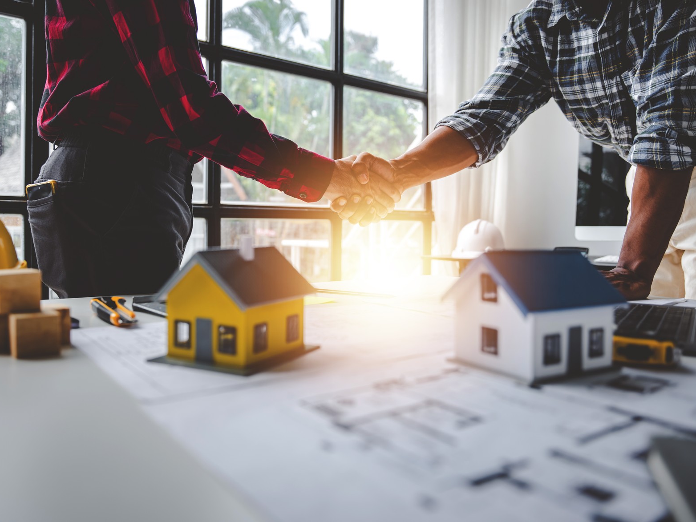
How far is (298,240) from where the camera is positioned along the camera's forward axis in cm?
260

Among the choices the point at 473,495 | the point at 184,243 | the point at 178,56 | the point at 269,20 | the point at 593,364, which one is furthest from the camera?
the point at 269,20

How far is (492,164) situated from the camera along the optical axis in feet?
9.05

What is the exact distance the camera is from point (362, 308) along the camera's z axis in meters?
0.76

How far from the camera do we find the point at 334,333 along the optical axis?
22.2 inches

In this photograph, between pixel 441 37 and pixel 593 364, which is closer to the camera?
pixel 593 364

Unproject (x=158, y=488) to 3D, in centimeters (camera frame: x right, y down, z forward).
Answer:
(-9, 11, 23)

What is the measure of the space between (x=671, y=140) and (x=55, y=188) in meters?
1.20

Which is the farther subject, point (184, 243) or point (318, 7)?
point (318, 7)

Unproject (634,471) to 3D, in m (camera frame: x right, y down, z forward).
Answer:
(0.13, 0.10, 0.23)

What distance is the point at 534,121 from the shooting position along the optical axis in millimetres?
2591

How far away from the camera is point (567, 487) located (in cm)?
22

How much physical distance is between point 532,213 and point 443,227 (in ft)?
1.54

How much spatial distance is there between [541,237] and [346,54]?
1.45 m

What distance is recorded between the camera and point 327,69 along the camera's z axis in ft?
8.53

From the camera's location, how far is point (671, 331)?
0.54 metres

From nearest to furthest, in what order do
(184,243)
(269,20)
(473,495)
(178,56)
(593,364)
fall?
(473,495) → (593,364) → (178,56) → (184,243) → (269,20)

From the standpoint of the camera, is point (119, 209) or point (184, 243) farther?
point (184, 243)

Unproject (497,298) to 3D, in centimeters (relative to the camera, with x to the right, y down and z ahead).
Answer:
(11, 3, 38)

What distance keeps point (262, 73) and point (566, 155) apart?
155 centimetres

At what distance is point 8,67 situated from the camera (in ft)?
5.79

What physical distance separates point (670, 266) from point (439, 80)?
1.84 meters

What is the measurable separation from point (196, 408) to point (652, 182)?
0.92m
